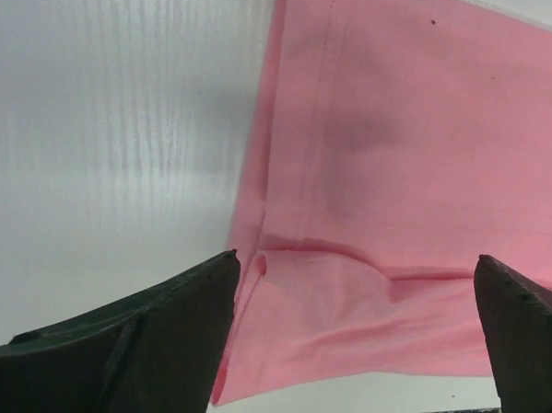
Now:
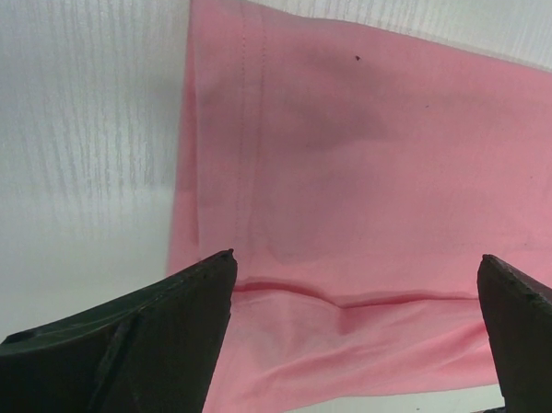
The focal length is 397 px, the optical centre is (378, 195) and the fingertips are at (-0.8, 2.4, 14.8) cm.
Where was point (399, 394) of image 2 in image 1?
[437, 375]
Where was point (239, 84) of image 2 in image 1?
[322, 39]
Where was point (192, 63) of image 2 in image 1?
[283, 16]
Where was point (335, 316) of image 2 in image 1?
[386, 285]
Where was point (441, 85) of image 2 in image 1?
[507, 57]
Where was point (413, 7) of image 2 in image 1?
out of view
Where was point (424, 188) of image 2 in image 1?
[482, 161]
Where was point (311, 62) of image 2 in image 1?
[391, 22]
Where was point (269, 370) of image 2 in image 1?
[317, 335]
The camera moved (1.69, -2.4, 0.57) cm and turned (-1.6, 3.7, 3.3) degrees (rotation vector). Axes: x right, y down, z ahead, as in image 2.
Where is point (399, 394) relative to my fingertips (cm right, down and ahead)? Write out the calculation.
Match in image 1: (437, 375)
Lens distortion: small
Without the rotation = (437, 375) rotated by (1.6, -3.7, -3.3) degrees = (420, 358)
Shift in y = 358 - 394 = -36 px
Pixels from centre = 358 - 195 = 163 px
Depth = (focal length * move down - pixels from centre * move ahead) / shift = (397 * (-2.4) - 163 * 0.57) / (-36) = (-952.8 - 92.91) / (-36) = -1045.71 / (-36) = 29.0 cm
Right of the camera = (x - centre x) * depth / focal length = (399 - 378) * 29.0 / 397 = 1.5 cm
Down from the camera = (y - centre y) * depth / focal length = (394 - 195) * 29.0 / 397 = 14.5 cm
From the fingertips = (right, down, depth) - fingertips = (1.5, 14.5, 29.0) - (-0.8, 2.4, 14.8) = (2.3, 12.1, 14.2) cm
Would the fingertips close on that exact spot? no
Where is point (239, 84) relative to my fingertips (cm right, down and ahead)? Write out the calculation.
Match in image 1: (322, 39)
Lens distortion: small
Without the rotation = (322, 39) rotated by (1.6, -3.7, -3.3) degrees = (285, 28)
Shift in y = 28 - 84 = -56 px
Pixels from centre = 28 - 195 = -167 px
Depth = (focal length * move down - pixels from centre * move ahead) / shift = (397 * (-2.4) - (-167) * 0.57) / (-56) = (-952.8 - (-95.19)) / (-56) = -857.61 / (-56) = 15.3 cm
Right of the camera = (x - centre x) * depth / focal length = (239 - 378) * 15.3 / 397 = -5.4 cm
Down from the camera = (y - centre y) * depth / focal length = (84 - 195) * 15.3 / 397 = -4.3 cm
From the fingertips = (right, down, depth) - fingertips = (-5.4, -4.3, 15.3) - (-0.8, 2.4, 14.8) = (-4.6, -6.7, 0.5) cm
Would the fingertips close on that exact spot? no
